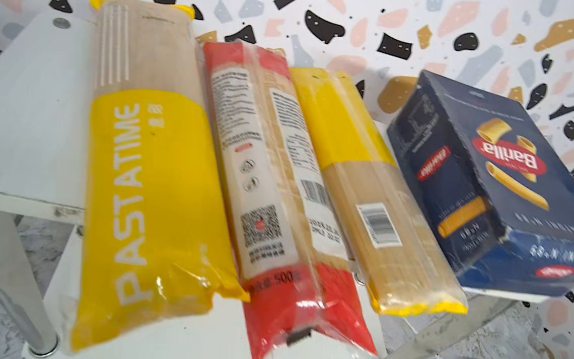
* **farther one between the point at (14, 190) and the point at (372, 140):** the point at (372, 140)
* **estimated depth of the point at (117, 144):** 208 mm
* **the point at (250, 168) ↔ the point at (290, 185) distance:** 29 mm
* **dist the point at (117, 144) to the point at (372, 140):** 209 mm
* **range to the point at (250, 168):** 232 mm
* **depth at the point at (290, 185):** 232 mm
